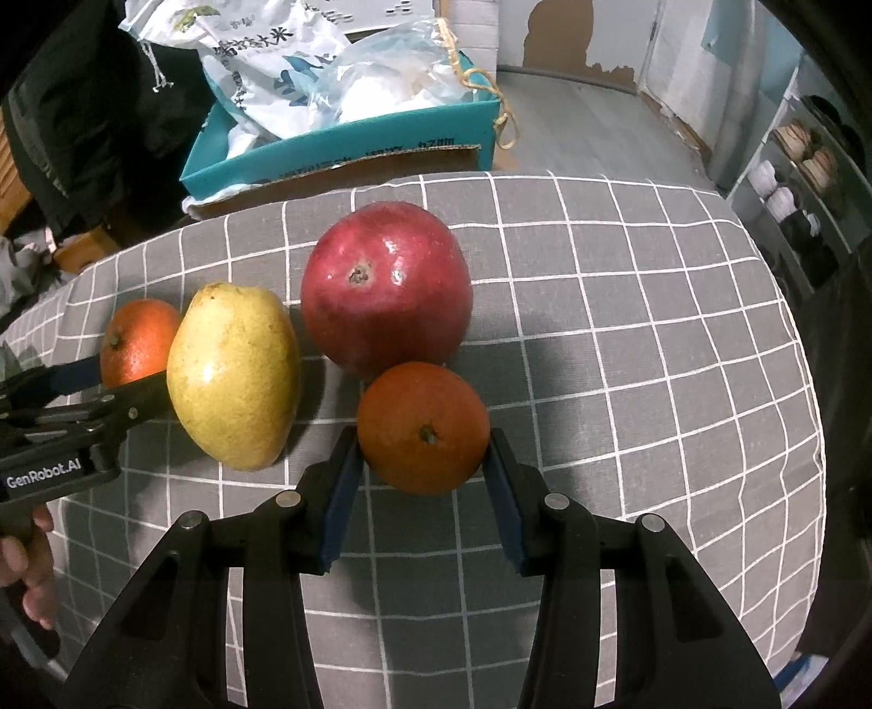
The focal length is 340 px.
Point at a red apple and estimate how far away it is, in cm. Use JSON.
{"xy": [386, 294], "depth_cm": 10.9}
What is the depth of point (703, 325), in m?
0.147
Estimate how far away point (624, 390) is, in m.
0.148
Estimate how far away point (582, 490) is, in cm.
13.4
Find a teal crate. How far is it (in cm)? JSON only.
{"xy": [458, 124], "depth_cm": 27.8}
